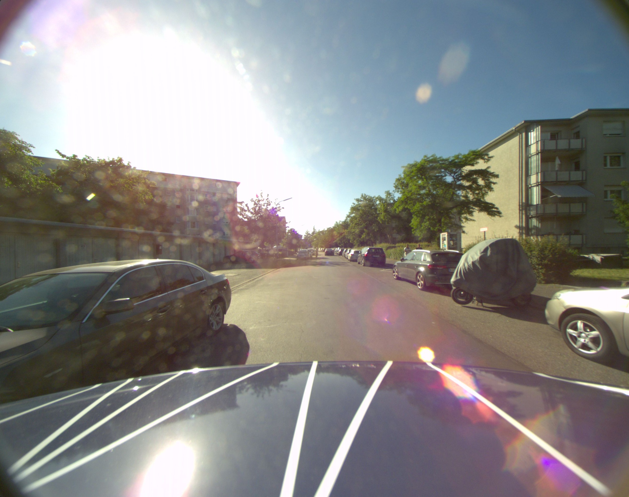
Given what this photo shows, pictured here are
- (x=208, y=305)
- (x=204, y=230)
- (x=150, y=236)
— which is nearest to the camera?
(x=208, y=305)

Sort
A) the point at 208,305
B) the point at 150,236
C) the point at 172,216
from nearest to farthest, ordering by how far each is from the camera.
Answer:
1. the point at 208,305
2. the point at 150,236
3. the point at 172,216

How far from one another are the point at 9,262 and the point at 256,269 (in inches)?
472

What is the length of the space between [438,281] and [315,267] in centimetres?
1272

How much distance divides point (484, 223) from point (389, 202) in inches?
1106

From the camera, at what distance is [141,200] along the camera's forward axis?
75.1 feet

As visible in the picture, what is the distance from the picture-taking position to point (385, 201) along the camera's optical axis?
5124cm

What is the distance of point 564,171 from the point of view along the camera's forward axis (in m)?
19.6

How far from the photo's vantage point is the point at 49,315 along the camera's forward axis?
292cm

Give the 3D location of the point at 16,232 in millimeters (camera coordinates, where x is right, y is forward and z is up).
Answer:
(-11594, 8552, 730)

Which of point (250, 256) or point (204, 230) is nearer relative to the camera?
point (250, 256)

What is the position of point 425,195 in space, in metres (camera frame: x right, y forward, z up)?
(10.78, 21.64, 5.40)

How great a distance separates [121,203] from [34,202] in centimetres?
704

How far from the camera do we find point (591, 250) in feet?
60.5

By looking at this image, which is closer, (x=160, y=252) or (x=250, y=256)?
(x=160, y=252)

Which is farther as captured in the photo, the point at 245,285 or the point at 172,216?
the point at 172,216

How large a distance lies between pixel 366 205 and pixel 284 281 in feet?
169

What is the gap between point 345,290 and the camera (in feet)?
27.7

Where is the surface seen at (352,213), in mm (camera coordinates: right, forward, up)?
(12212, 73532, 12305)

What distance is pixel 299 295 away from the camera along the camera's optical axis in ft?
26.0

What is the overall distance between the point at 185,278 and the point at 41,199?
70.3 ft

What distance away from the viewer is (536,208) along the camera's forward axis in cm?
1894

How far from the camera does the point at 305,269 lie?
16.9 m
